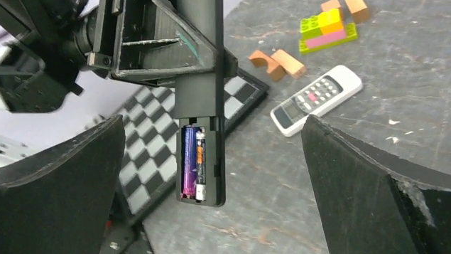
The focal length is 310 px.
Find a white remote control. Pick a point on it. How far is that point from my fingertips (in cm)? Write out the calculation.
Where the fingertips would meet: pixel (213, 120), depth ≈ 15.0 cm
White remote control: pixel (338, 85), depth ≈ 43.8 cm
Forward = object depth − fingertip depth = 43.8 − 15.0 = 28.8 cm
Right of the fingertips ≈ 17.6 cm
Down from the fingertips ≈ -1.8 cm
Total distance = √(forward² + right² + down²) = √(28.8² + 17.6² + (-1.8)²) = 33.8 cm
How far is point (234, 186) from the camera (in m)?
0.443
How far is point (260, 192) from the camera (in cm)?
41.4
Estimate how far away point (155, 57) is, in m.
0.223
